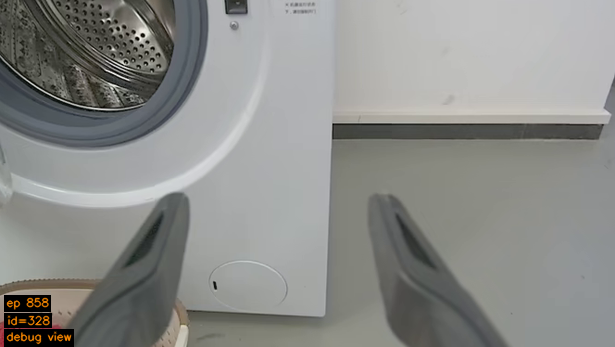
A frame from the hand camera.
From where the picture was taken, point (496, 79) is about 1090mm away.
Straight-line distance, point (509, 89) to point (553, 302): 542mm.
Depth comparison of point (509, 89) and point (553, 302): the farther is point (509, 89).
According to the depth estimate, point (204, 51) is 478mm from the camera.
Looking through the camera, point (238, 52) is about 474mm away.
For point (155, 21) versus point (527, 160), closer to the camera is point (155, 21).
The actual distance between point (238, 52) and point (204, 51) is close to 38mm.
